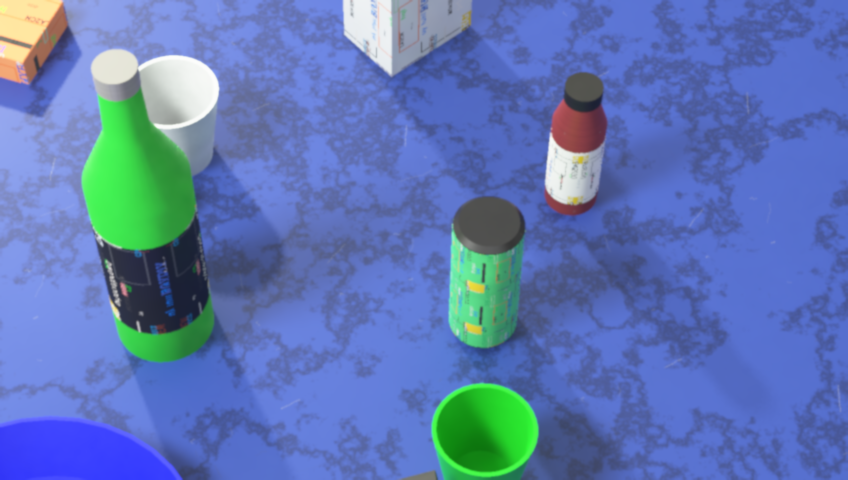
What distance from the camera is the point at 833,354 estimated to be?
4.485ft

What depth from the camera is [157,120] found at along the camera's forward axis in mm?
1471

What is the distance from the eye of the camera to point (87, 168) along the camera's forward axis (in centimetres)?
121.5

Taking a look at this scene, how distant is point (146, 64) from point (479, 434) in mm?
414

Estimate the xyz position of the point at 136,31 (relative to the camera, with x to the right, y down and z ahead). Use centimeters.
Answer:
(-25.5, -18.5, 155.8)

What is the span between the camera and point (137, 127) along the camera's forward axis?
1167mm

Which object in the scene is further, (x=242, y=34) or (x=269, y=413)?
(x=242, y=34)

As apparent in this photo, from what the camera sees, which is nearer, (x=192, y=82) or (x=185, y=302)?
(x=185, y=302)

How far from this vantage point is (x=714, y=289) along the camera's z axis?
1.402 m

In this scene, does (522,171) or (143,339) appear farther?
(522,171)

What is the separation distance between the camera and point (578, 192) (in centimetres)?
141.8

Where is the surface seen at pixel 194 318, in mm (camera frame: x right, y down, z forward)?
(-174, 60, 1330)

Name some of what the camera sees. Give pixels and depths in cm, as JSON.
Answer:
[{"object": "can", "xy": [486, 270], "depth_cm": 127.7}]

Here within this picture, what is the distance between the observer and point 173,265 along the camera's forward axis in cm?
126.3

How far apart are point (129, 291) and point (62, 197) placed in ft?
0.659

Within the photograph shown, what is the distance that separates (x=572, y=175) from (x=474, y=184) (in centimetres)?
9.8

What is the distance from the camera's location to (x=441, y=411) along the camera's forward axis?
1247 mm

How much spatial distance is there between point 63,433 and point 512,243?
355 millimetres
